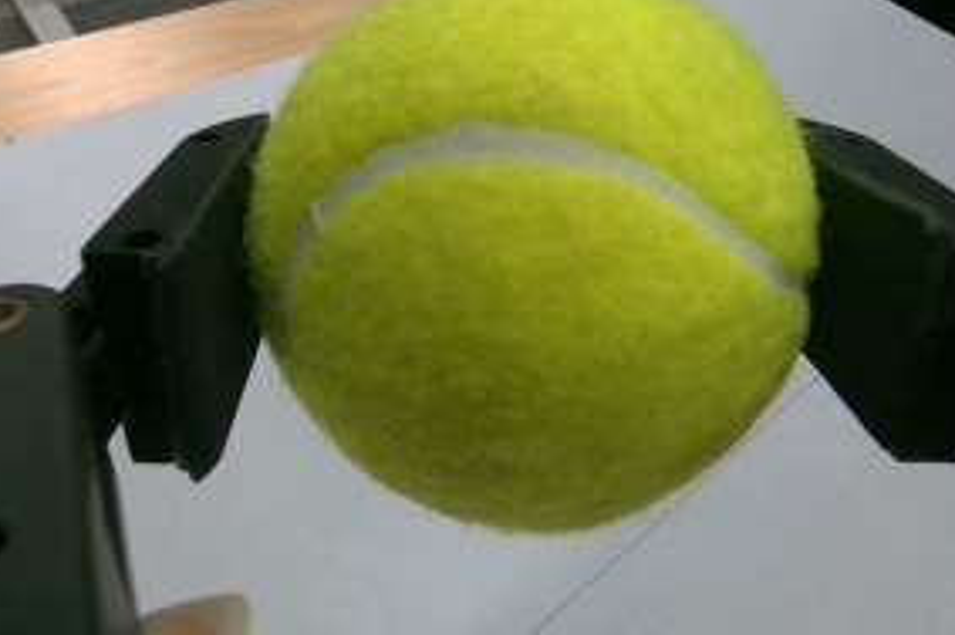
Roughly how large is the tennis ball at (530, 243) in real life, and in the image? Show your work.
True size ≈ 5.4 cm
Edges: (300, 397), (772, 82)
Size in pixels = √((772 − 300)² + (397 − 82)²) = 567 px
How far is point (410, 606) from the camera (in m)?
0.23
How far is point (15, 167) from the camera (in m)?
0.33
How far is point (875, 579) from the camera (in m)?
0.25
